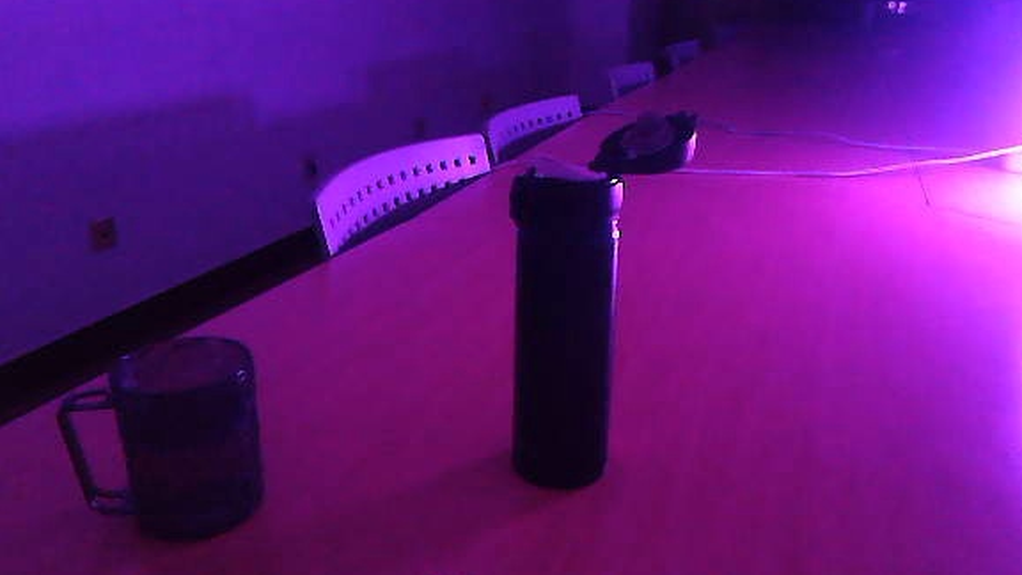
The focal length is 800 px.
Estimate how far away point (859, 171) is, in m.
1.435
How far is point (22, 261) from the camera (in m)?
2.243
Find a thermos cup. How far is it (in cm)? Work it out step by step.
Location: (563, 330)
Endpoints: (566, 167), (566, 488)
Apparent size = 488 - 167 = 321 px
Actual size ≈ 21.0 cm
Depth = focal length · actual size / apparent size = 800 · 21.0 / 321 = 52.3 cm
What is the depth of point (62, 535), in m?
0.478
